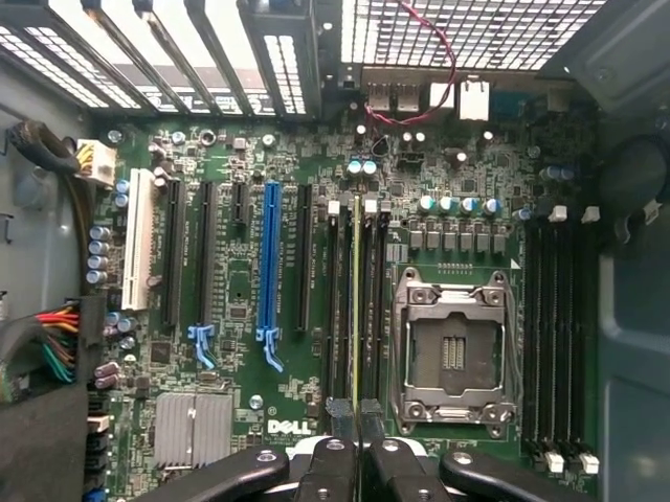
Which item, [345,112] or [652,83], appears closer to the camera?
[652,83]

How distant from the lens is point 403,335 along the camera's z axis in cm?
25.5

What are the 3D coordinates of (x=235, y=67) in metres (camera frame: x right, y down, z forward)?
(-0.049, -0.094, 0.203)

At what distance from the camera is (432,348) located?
0.255 m

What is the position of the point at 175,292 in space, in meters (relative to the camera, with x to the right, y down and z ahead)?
(-0.098, 0.022, 0.253)

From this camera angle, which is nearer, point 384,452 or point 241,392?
point 384,452

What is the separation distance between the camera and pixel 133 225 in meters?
0.249

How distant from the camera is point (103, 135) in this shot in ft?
0.873

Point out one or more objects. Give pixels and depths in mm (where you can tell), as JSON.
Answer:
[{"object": "ram", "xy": [356, 303]}, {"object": "square silver processor socket", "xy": [449, 345], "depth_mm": 255}]

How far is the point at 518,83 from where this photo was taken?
0.794ft

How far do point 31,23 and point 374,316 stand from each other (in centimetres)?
21.9

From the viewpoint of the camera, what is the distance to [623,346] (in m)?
0.237

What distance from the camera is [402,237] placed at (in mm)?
262

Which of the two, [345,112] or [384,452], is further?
[345,112]

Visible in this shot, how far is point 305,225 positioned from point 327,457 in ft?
0.579

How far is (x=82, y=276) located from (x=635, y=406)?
0.337 meters

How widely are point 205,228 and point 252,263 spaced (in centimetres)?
3.6

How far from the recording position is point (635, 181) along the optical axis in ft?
0.743
